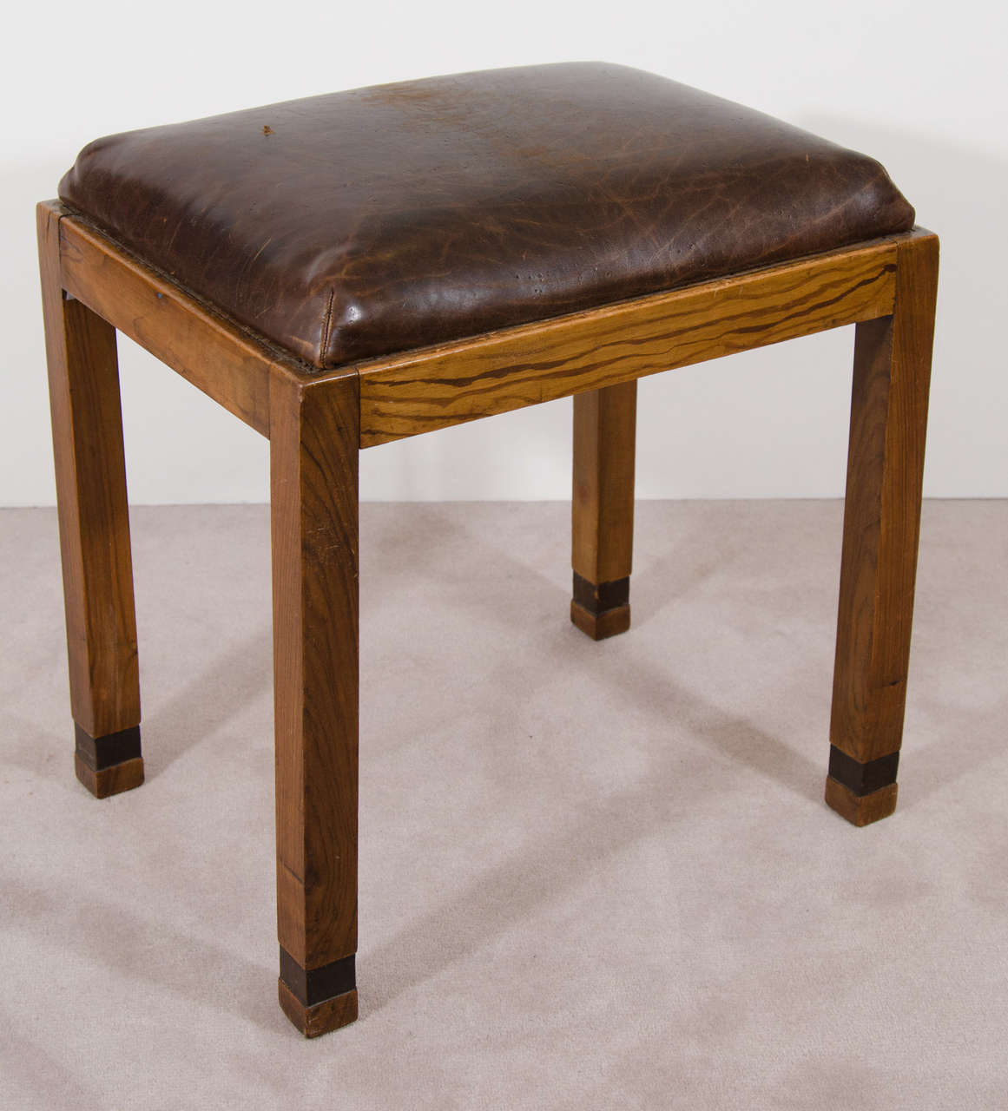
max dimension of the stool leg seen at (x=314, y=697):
1.2 ft
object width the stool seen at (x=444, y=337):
1.8 ft
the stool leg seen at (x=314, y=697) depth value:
4.8 ft
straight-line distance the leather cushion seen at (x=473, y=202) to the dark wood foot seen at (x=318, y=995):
1.6 ft
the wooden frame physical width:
1.4 ft
